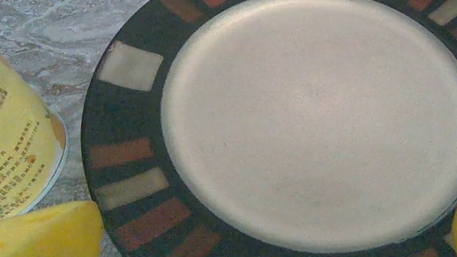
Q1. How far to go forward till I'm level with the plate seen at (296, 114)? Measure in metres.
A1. 0.089 metres

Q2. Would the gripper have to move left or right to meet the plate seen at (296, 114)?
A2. Right

